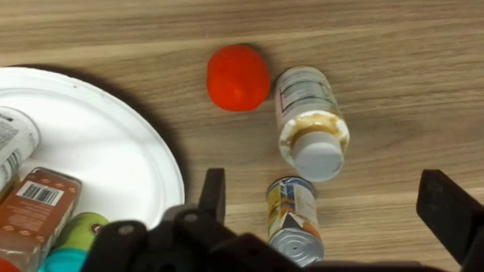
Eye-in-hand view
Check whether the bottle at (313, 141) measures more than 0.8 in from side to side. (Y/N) Y.
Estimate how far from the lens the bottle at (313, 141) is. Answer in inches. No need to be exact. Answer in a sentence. The z-distance from the camera to the bottle at (313, 141) is 8 in.
